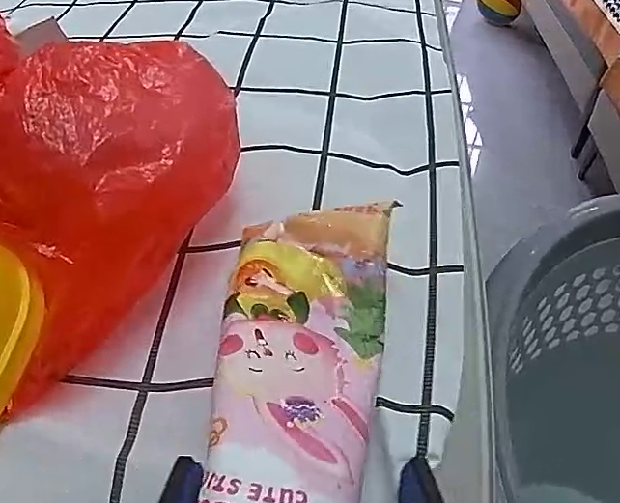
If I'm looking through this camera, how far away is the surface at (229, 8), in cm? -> Looks like 29.5 cm.
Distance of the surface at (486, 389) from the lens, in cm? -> I'd estimate 14.2 cm.
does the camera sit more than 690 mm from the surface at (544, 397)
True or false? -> False
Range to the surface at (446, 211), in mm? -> Somewhere near 186 mm.
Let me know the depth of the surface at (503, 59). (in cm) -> 187.6 cm, roughly.
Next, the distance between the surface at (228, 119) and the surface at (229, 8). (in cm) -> Best guess: 16.6 cm.
